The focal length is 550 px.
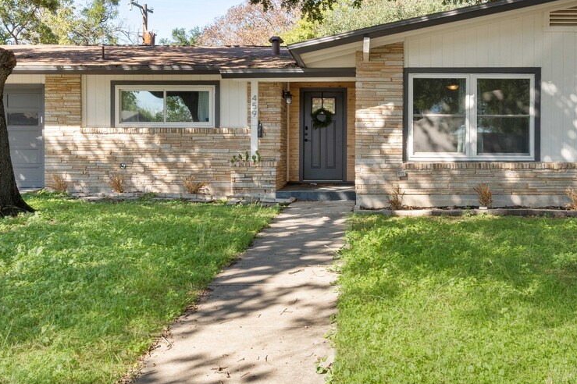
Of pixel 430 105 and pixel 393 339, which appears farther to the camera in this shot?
pixel 430 105

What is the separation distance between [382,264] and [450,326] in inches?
67.1

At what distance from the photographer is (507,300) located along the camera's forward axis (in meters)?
4.28

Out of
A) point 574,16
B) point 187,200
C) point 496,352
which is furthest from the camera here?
point 187,200

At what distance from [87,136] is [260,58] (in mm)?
3831

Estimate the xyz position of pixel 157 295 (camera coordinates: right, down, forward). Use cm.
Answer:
(-104, 84, 494)

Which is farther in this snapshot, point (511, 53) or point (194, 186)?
point (194, 186)

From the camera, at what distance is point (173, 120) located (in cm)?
1177

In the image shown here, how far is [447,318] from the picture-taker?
398cm

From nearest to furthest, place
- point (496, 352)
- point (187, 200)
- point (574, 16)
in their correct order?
point (496, 352) → point (574, 16) → point (187, 200)

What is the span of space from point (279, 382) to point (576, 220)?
5.86 m

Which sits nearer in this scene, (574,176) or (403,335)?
(403,335)

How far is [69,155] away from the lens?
11.9m

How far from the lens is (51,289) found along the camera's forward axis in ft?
16.6

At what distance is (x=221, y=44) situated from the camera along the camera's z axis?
32583 millimetres

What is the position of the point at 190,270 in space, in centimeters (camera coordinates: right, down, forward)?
(-89, 73, 561)

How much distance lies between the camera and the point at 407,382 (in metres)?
3.13

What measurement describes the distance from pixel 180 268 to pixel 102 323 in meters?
1.38

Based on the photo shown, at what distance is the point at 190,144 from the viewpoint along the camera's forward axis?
11.5m

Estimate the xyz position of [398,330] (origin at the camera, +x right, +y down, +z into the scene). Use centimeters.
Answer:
(79, 95, 386)

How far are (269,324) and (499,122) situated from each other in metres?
5.95

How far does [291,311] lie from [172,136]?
7562 mm

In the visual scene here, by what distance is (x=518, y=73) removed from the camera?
839 cm
